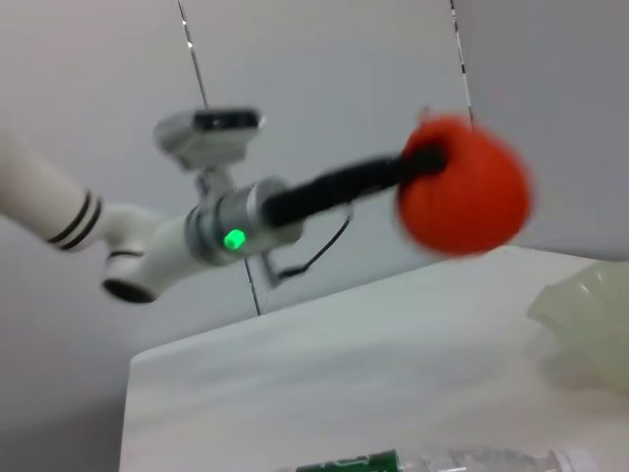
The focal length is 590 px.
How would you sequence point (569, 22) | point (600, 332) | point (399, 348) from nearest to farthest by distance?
point (600, 332)
point (399, 348)
point (569, 22)

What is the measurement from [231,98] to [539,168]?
44.7 centimetres

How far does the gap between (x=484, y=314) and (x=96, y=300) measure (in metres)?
0.50

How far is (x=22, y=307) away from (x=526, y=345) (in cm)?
61.3

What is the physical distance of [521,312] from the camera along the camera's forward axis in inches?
25.65

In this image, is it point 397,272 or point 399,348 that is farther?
point 397,272

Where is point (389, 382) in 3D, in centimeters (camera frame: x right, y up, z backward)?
(6.3, -13.2, -54.6)

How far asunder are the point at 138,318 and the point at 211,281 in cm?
11.0

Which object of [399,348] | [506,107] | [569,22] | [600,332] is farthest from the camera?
[506,107]

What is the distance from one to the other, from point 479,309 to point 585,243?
22.8cm

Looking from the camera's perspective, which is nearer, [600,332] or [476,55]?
[600,332]

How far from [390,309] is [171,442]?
33.6 cm

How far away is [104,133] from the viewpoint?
0.78 m

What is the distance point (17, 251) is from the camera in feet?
2.50

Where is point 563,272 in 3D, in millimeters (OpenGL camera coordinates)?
(305, -45, -755)

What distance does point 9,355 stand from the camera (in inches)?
30.42

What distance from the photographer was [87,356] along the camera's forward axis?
2.641 ft

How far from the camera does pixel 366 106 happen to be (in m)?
0.90

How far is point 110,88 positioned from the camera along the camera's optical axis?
78.0 centimetres

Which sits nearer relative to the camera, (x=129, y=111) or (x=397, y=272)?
(x=129, y=111)

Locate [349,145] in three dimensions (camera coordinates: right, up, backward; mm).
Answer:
(42, 139, -896)

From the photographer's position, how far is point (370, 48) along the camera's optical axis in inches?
35.01

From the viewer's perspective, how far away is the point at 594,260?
78.6 centimetres
